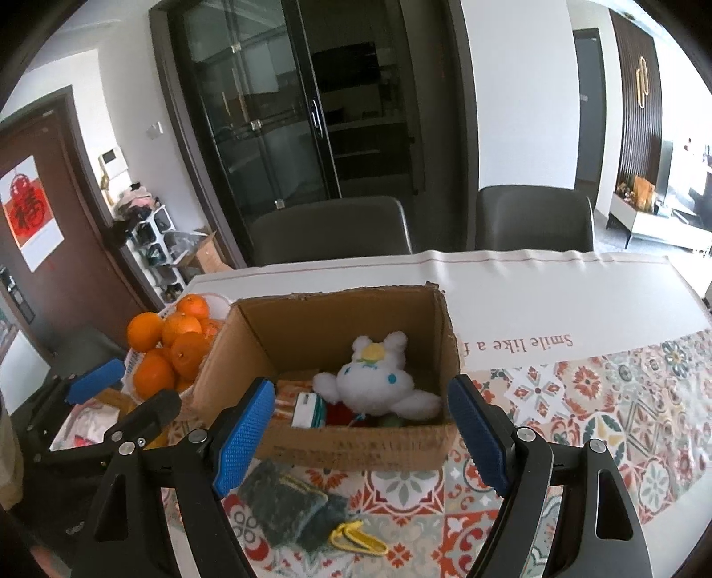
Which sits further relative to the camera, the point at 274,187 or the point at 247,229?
the point at 247,229

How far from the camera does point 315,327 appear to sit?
1.027ft

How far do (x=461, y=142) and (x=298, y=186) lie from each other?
3.001 feet

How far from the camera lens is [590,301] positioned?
0.386 metres

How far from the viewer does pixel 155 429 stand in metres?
0.097

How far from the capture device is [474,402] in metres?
0.091

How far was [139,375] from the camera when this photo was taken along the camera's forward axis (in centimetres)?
28.3

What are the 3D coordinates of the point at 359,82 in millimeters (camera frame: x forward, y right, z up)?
(1108, -5, 1203)

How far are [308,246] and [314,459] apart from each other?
1.565ft

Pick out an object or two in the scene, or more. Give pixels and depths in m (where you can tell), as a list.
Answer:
- white plush bunny (378,378): 0.263 m
- red door poster (29,209)
- cardboard box (356,440): 0.181 m
- desk (556,294): 0.417 m

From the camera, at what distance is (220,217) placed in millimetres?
1509

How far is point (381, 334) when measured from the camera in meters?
0.311

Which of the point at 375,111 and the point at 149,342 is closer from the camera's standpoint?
the point at 149,342

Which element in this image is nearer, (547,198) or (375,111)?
(547,198)

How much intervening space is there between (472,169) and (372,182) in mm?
638

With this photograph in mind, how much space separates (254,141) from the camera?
122.3 centimetres

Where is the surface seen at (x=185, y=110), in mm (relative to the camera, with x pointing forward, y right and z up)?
(1014, -992, 1112)

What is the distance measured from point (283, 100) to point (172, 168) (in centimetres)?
79.3
